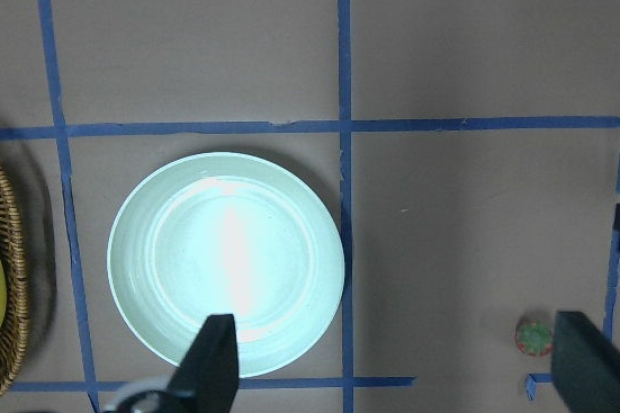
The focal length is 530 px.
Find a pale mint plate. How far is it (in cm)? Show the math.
Location: (223, 232)
Edges: (110, 241), (343, 283)
Span in pixels = √((343 − 110)² + (283 − 241)²) = 237 px
True span ≈ 19.8 cm
Depth = focal length × true span ÷ span in pixels = 530 × 19.8 ÷ 237 = 44.3 cm
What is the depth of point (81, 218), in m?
0.454
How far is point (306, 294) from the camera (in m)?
0.459
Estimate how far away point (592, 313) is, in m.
0.477
